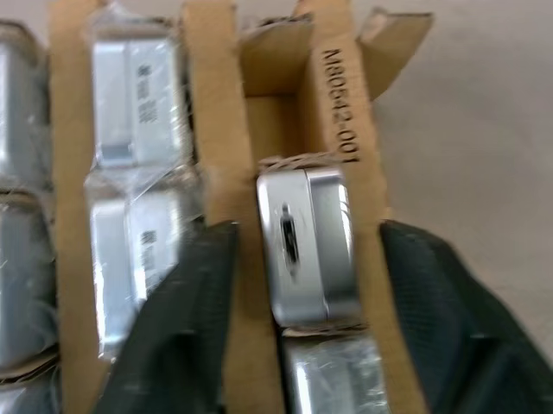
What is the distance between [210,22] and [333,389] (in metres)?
0.125

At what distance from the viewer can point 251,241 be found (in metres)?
0.104

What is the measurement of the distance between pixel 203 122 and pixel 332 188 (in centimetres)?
4.8

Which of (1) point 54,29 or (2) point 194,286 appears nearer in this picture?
(2) point 194,286

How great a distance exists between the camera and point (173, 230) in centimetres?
9.4

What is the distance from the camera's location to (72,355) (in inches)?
3.58

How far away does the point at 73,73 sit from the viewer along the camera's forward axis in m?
0.111

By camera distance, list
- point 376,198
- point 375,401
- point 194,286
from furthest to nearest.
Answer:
point 376,198 → point 375,401 → point 194,286

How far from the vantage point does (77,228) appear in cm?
9.8

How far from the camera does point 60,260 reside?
0.096 m

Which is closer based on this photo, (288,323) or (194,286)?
(194,286)

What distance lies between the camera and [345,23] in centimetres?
12.7

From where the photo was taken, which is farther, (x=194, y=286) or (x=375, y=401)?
(x=375, y=401)

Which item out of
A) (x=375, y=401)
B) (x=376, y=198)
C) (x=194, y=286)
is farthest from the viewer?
(x=376, y=198)

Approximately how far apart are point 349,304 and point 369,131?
0.060m

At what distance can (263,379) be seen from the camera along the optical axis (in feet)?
0.316

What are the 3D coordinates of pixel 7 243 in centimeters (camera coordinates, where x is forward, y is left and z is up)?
(8.7, 7.1, -1.0)

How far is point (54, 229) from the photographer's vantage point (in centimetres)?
9.8

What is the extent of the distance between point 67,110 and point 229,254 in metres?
0.072

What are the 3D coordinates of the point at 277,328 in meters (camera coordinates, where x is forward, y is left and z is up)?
(0.099, 0.000, -0.036)

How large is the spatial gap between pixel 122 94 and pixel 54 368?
0.080 metres

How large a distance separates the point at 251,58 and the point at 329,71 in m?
0.030

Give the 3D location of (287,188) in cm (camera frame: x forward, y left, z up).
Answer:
(9.7, -0.3, 0.5)
